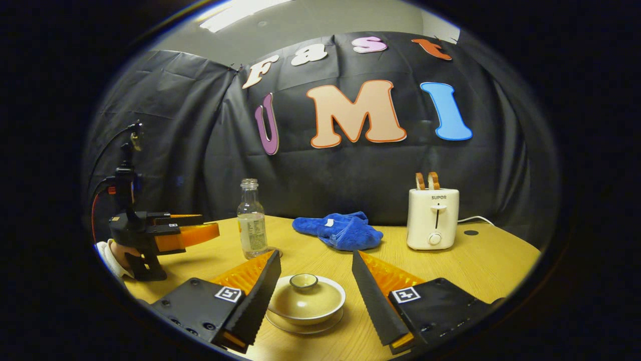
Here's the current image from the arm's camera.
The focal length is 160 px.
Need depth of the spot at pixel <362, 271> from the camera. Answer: 11.3 centimetres.
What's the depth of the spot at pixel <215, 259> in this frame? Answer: 28.4 centimetres.
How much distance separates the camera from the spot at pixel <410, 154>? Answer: 53.8 centimetres.
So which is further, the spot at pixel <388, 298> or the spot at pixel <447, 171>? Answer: The spot at pixel <447, 171>.
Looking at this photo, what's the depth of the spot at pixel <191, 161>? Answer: 76.8 centimetres.
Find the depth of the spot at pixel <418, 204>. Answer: 33.8 centimetres.
